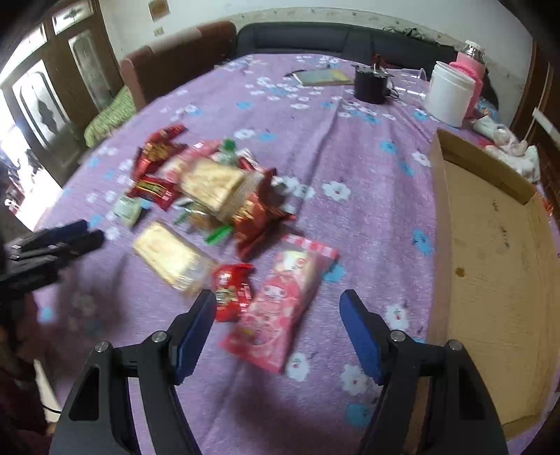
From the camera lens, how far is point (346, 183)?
18.9cm

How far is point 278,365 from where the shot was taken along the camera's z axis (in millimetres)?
111

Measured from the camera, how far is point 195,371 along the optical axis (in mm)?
118

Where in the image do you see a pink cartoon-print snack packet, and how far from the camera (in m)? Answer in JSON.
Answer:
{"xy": [280, 308], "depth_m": 0.123}

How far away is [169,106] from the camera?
335mm

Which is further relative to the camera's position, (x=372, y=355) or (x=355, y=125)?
(x=355, y=125)

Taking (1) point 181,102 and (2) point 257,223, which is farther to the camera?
(1) point 181,102

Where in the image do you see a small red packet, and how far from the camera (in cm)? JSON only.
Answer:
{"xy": [233, 291], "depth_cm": 13.9}

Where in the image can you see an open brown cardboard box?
(490,263)

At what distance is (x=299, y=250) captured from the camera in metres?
0.152

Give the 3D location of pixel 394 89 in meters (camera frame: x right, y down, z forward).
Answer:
(0.238, -0.300, 0.317)

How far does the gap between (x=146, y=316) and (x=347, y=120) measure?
1.019ft

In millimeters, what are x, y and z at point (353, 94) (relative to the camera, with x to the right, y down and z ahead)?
(132, -246, 301)

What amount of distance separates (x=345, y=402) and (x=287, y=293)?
84 millimetres

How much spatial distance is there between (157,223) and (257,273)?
4.14 inches

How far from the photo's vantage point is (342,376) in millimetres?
110

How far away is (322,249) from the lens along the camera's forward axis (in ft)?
0.496

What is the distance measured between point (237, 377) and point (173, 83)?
1.545 m

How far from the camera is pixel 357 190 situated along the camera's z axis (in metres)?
0.184

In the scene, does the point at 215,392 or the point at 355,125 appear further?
the point at 355,125
